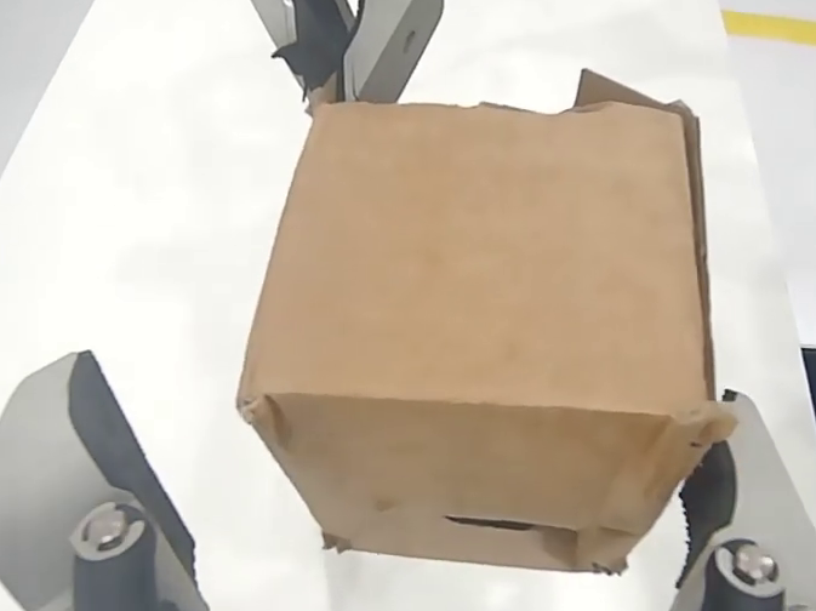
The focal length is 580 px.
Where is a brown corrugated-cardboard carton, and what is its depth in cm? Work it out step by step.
Pixel: (478, 367)
Edge pixels: (245, 362), (707, 309)
Size in pixels = √((707 - 245)² + (362 - 309)²) = 465 px
Actual size ≈ 7.8 cm
Distance = focal length · actual size / size in pixels = 580 · 7.8 / 465 = 9.7 cm
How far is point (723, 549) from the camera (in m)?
0.09
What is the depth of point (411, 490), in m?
0.12
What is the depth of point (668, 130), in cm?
11.7
